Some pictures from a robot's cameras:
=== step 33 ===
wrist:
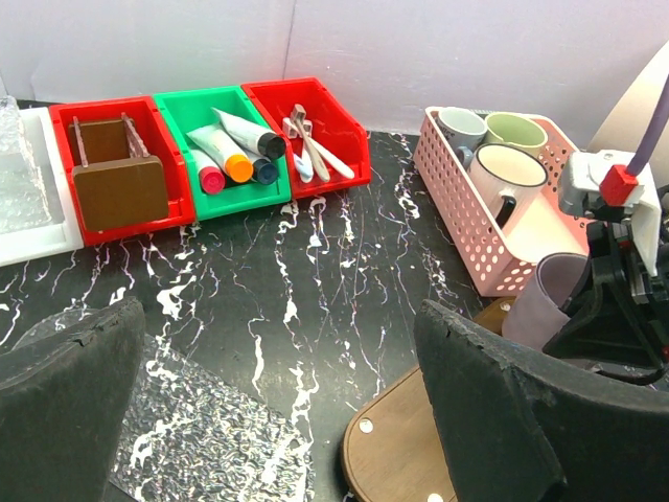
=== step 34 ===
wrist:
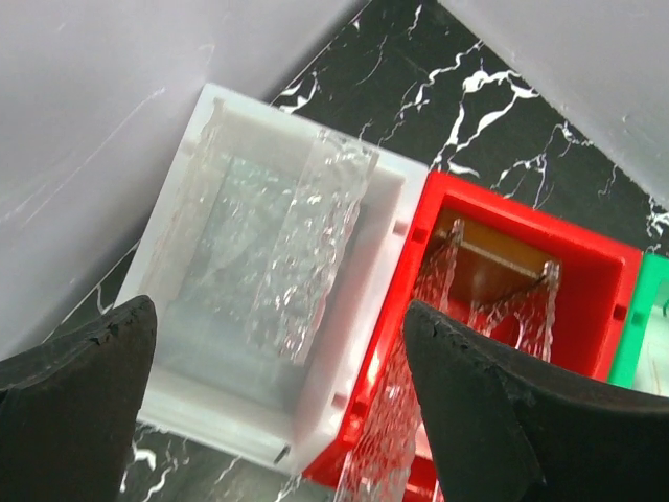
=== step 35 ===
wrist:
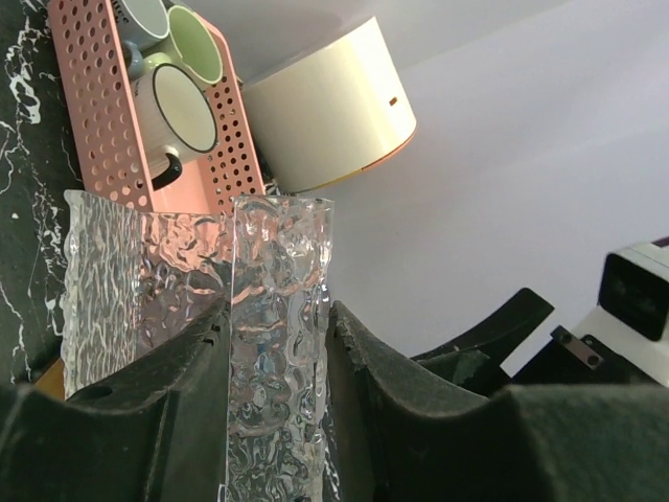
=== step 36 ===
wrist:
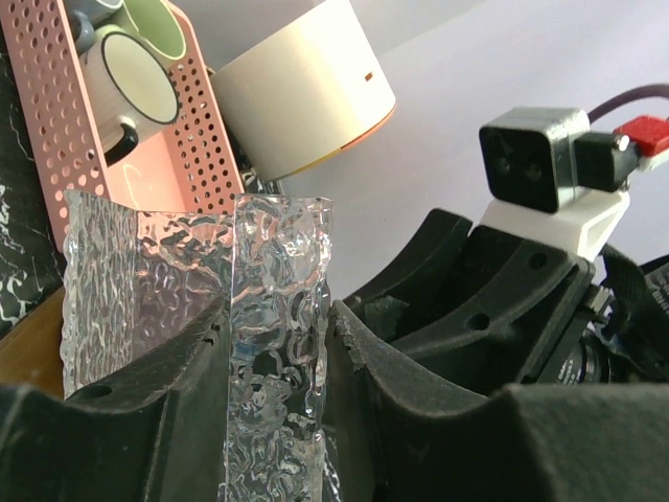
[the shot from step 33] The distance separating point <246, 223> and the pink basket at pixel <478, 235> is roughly 27.5 cm.
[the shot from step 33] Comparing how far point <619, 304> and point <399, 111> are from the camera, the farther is point <399, 111>.
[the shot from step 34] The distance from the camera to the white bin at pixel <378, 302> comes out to 22.3 cm.
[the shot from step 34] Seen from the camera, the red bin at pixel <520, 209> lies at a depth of 24.0 cm.
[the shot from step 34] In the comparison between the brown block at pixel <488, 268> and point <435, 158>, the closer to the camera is the brown block at pixel <488, 268>.
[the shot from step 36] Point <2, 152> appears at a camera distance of 33.7 cm.
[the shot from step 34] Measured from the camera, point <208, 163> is 22.8 cm away.
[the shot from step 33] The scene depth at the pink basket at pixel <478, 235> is 54.7 cm.
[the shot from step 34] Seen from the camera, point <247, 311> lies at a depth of 28.3 cm.
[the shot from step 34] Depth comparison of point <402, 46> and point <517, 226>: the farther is point <402, 46>.
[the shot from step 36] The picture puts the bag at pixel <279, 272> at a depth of 13.1 cm.
